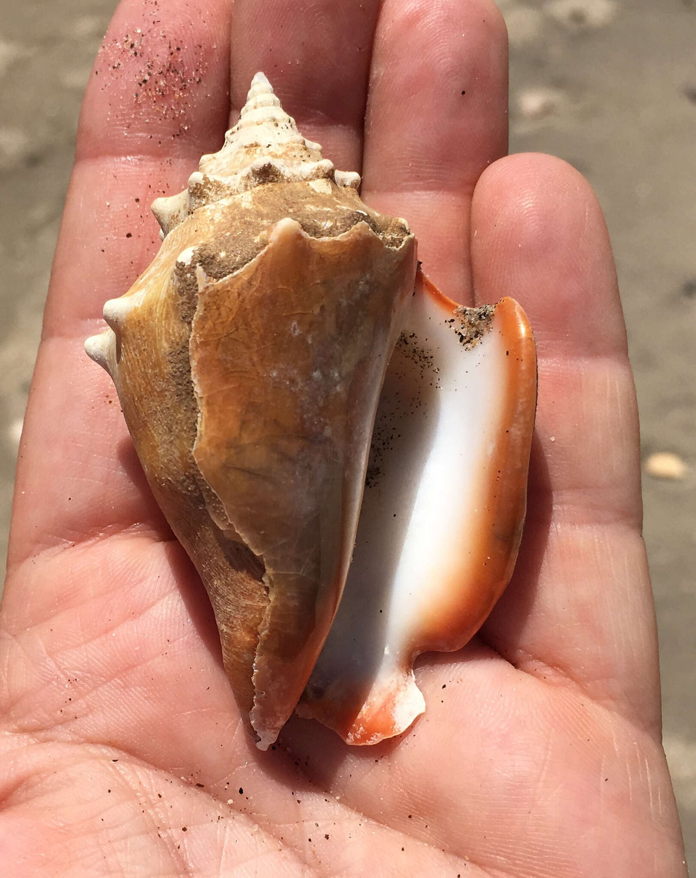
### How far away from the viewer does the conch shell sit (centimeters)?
Its depth is about 12.9 cm.

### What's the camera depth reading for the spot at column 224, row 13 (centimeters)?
Estimated at 16.5 cm.

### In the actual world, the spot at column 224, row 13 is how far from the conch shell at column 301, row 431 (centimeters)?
I get 6.9 cm.

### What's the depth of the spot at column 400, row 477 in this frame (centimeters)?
15.0 cm or so.

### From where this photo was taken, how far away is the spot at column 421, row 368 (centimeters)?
Maybe 15.1 cm.

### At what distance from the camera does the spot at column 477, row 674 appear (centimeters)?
Depth: 14.3 cm.

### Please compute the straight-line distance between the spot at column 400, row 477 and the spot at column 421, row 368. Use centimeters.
roughly 1.4 cm

